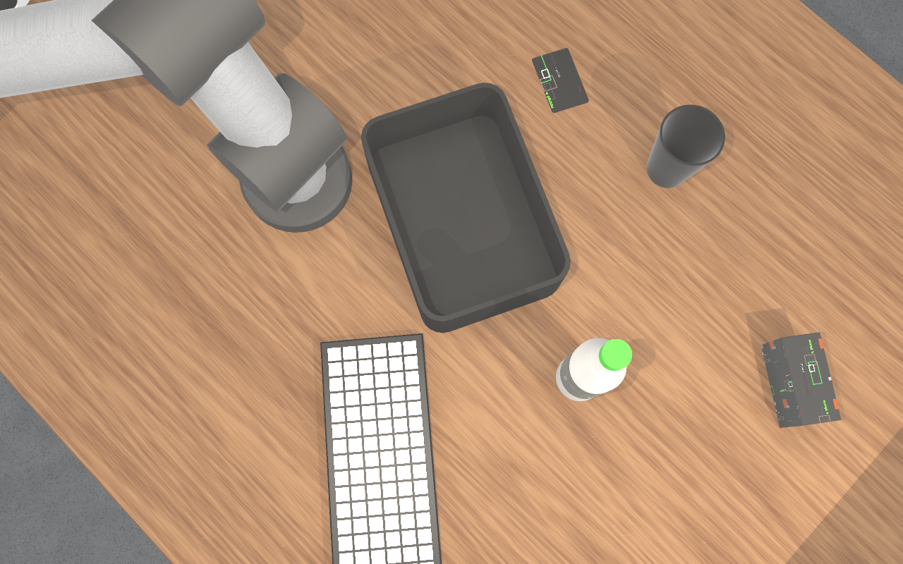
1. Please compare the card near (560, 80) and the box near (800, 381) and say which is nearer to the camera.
the box
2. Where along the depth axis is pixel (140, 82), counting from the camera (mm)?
1106 mm
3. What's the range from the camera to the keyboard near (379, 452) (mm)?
986 mm
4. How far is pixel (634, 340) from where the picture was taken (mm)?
1032 mm
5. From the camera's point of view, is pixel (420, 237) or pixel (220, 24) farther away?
pixel (420, 237)
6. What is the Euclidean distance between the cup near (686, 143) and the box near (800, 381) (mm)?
332 mm
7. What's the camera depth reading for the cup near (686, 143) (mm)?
1054 mm
